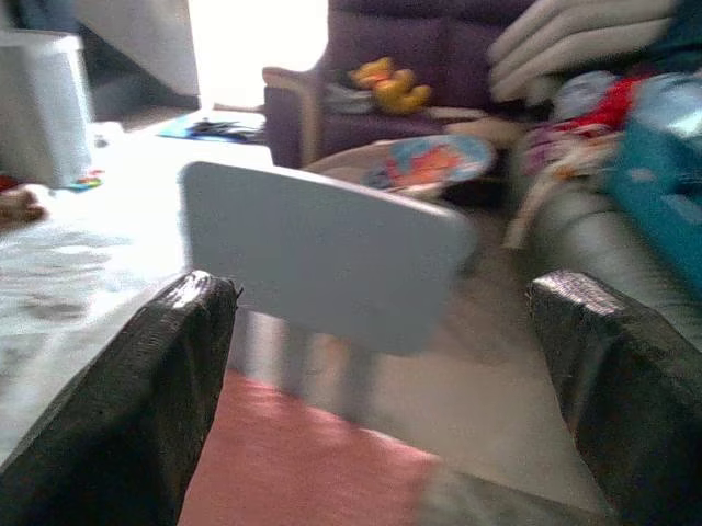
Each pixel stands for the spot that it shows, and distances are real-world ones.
1. Next, the distance between the spot at pixel column 42, row 316 and the spot at pixel column 407, row 251. Roughly is fine.
The distance is about 45in.
2. Along the viewing direction, how far away is the spot at pixel column 308, row 390? Roughly is fine.
Around 23in.
3. i need the depth for the spot at pixel column 376, row 308
Roughly is fine.
20in or so.
4. Say which is nearer to the lens: the spot at pixel column 407, row 251 or the spot at pixel column 42, row 316.
The spot at pixel column 407, row 251 is nearer.
5. What depth does the camera see the spot at pixel column 634, row 334 at? Roughly is fine.
3in.
6. Depth of the spot at pixel column 660, row 86 from the viewer? Roughly is fine.
34in from the camera.
